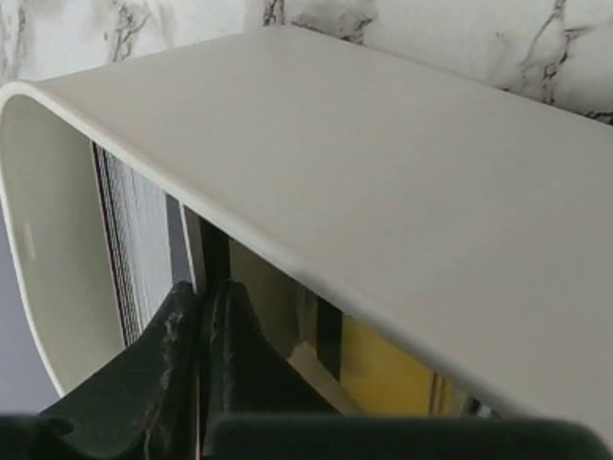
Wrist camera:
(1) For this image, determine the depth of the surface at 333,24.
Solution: around 0.174m
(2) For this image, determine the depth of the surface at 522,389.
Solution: around 0.077m
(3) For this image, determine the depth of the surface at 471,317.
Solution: around 0.086m
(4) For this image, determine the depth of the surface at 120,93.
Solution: around 0.141m
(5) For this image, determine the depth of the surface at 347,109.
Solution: around 0.139m
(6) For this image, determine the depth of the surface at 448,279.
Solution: around 0.092m
